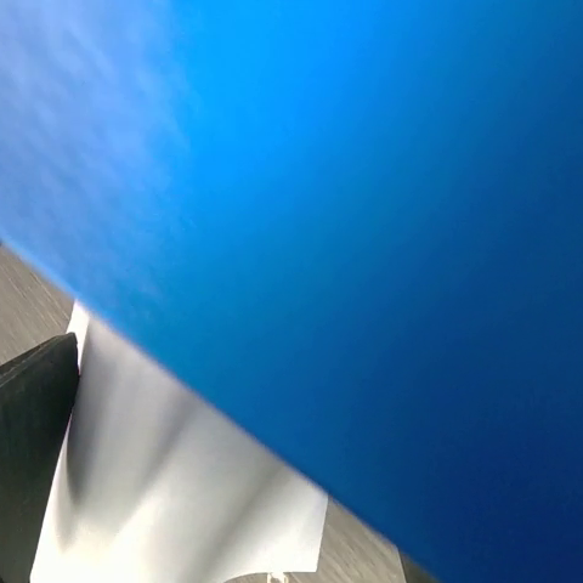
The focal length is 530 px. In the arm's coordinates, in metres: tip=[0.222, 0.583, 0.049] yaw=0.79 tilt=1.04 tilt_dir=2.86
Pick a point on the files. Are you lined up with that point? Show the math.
Files: pixel (173, 487)
Spot straight below the gripper: (277, 343)
Gap right in the picture ≈ -0.027 m
Gap up in the picture ≈ -0.048 m
Picture right, in the arm's axes = (cos(yaw), sin(yaw)) = (cos(0.79), sin(0.79)) = (0.704, 0.710)
Picture up, in the arm's axes = (-sin(yaw), cos(yaw)) = (-0.710, 0.704)
Move = gap right * picture right + gap up * picture up = -0.027 * (0.704, 0.710) + (-0.048) * (-0.710, 0.704) = (0.015, -0.053) m
New position = tip + move = (0.222, 0.583) + (0.015, -0.053) = (0.237, 0.530) m
Distance to move = sqrt(0.015^2 + (-0.053)^2) = 0.055 m
Lined up (within 0.02 m)? 0.055 >= 0.02, so no
